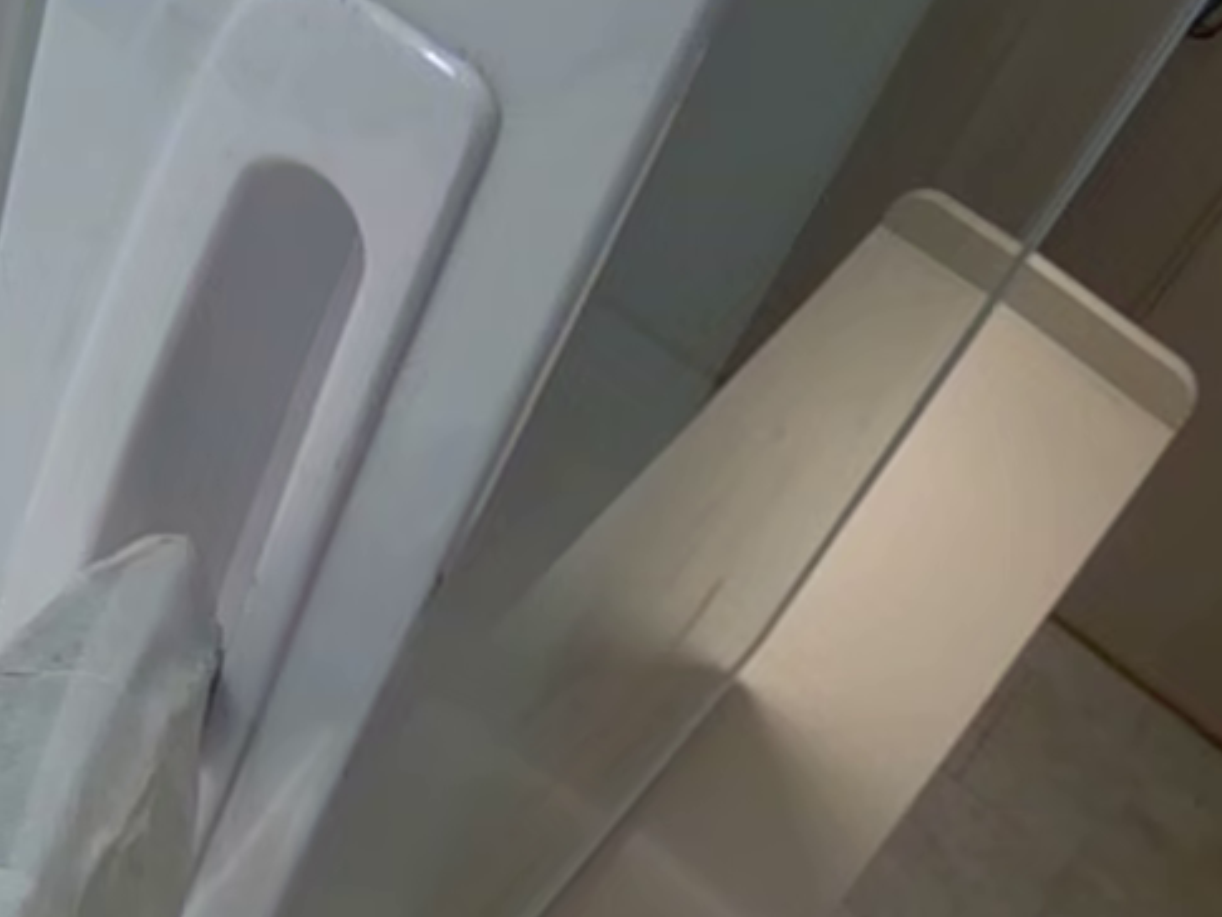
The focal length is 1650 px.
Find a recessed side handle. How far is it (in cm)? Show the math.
Location: (306, 197)
Edges: (91, 328), (368, 438)
Span in the image = √((368 - 91)² + (438 - 328)²) = 298 px
Real span ≈ 2.2 cm
Depth = focal length · real span / span in the image = 1650 · 2.2 / 298 = 12.2 cm
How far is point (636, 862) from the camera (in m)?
0.51
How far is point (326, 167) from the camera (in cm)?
11.5
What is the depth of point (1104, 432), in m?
0.85
